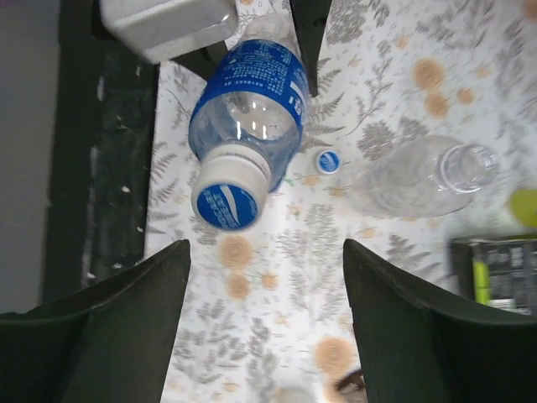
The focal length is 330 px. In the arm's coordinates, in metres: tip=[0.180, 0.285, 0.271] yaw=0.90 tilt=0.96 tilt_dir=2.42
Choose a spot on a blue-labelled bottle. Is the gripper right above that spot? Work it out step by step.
Blue-labelled bottle: at (248, 115)
Spot straight below the gripper: (253, 239)
Gap right in the picture ≈ -0.009 m
Gap up in the picture ≈ 0.059 m
Picture right, in the arm's axes = (cos(yaw), sin(yaw)) = (cos(0.90), sin(0.90)) = (0.622, 0.783)
Picture up, in the arm's axes = (-sin(yaw), cos(yaw)) = (-0.783, 0.622)
Move = gap right · picture right + gap up · picture up = -0.009 · (0.622, 0.783) + 0.059 · (-0.783, 0.622) = (-0.052, 0.030) m
Goal = tip + move = (0.180, 0.285) + (-0.052, 0.030) = (0.128, 0.315) m
Length of the move = √((-0.052)² + 0.030²) = 0.060 m
Lined up (within 0.02 m)? 0.060 ≥ 0.02, so no
